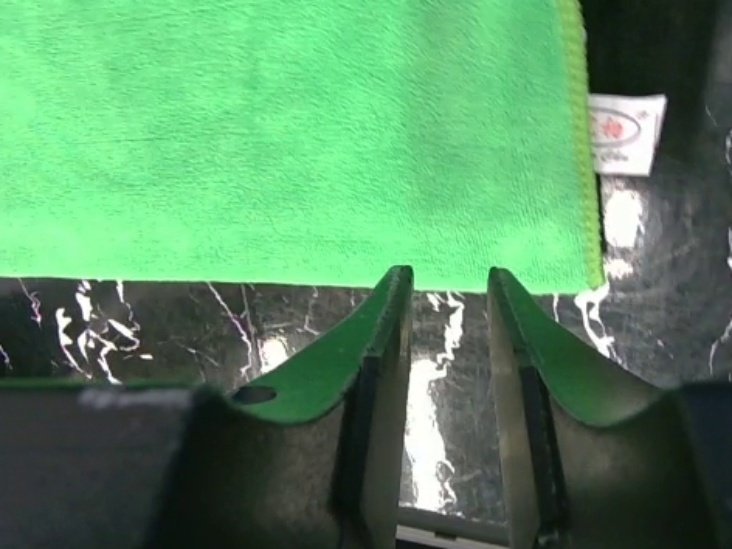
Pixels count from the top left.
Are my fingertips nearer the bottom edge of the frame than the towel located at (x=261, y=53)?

yes

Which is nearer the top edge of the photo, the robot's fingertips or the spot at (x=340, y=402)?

the robot's fingertips

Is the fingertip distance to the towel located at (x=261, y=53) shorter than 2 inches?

no

